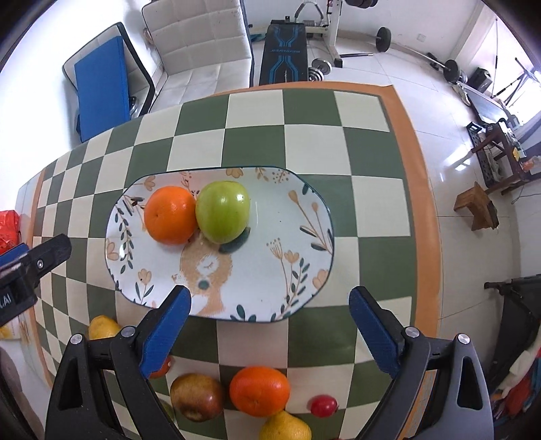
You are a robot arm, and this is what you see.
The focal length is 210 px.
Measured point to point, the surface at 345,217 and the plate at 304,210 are 5.0cm apart.
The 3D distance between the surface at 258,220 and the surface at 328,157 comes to 11.4cm.
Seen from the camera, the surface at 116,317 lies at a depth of 21.4cm.
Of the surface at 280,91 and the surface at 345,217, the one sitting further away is the surface at 280,91.
